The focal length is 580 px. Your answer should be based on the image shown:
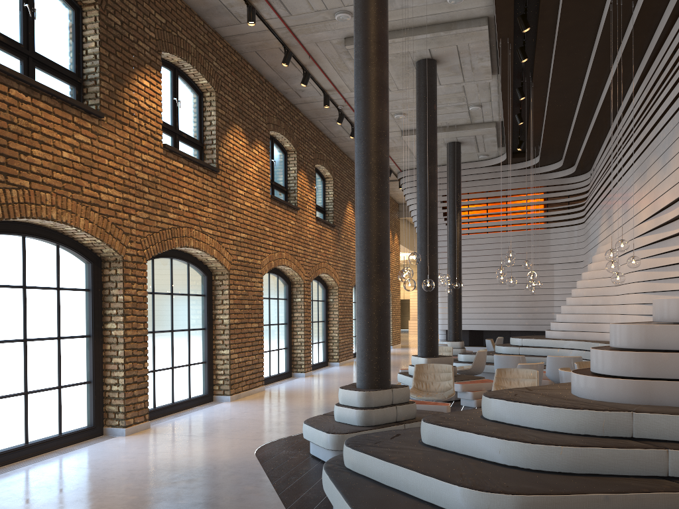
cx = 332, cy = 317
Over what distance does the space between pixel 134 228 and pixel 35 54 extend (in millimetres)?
2549

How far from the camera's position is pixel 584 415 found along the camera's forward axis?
3.70 m

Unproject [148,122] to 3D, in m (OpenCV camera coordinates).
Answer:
(-2.45, -2.60, 7.81)

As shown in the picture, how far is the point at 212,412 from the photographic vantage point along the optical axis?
8.96 m

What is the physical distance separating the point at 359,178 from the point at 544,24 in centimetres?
512

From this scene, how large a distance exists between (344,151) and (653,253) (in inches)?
393

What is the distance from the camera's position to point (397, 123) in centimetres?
1438

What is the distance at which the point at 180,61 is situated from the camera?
871 centimetres

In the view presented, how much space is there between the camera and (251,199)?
10.9 m

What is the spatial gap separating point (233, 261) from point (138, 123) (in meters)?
3.13

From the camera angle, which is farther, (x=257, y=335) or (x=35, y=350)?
(x=257, y=335)

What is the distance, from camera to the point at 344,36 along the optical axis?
978 centimetres

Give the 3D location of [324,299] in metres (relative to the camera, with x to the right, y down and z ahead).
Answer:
(-0.23, -0.50, 16.27)

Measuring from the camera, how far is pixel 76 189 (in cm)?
648

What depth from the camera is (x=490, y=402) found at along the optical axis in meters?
4.23

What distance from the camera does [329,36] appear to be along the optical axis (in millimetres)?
9801

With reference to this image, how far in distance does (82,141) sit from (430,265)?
19.8 ft

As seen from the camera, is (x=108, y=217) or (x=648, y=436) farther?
(x=108, y=217)

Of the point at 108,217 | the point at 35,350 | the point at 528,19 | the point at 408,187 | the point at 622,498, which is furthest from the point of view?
the point at 408,187

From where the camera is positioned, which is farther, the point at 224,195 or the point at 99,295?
the point at 224,195

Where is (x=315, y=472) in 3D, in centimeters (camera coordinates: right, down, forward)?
(-16, 149, 559)

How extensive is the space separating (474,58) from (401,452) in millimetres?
8644

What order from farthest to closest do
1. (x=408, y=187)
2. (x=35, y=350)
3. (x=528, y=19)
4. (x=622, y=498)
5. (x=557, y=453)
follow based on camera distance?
(x=408, y=187) → (x=528, y=19) → (x=35, y=350) → (x=557, y=453) → (x=622, y=498)
